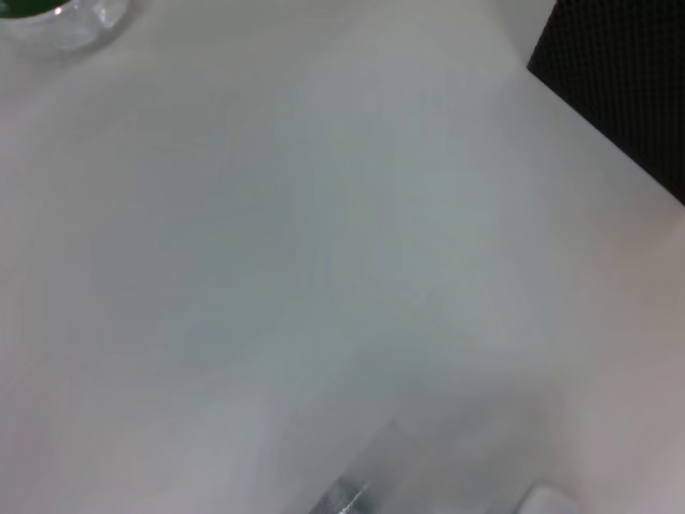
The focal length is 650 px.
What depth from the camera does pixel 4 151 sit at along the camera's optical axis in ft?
0.724

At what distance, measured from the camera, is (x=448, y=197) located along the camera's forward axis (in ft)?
0.693

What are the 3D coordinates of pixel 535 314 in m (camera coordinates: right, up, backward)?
(0.058, -0.017, -0.203)

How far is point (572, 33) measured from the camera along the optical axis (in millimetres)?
188

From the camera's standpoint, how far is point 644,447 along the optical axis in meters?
0.194

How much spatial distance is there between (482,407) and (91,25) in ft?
0.581

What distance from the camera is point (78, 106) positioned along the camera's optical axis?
223 mm

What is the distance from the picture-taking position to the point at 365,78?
221mm

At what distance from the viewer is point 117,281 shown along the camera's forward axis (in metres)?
0.210

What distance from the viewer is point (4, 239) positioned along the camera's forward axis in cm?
21.4

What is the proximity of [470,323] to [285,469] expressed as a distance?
7.2cm

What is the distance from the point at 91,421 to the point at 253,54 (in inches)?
5.17

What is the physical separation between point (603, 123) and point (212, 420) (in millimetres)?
154

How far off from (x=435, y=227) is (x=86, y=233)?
0.114 metres

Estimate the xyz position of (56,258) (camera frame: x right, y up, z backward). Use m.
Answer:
(-0.095, 0.000, -0.212)

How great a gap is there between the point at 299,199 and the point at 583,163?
93 mm

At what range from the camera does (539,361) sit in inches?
7.88

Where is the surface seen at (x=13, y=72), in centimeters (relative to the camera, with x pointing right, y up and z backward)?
(-11.7, 6.5, -22.7)
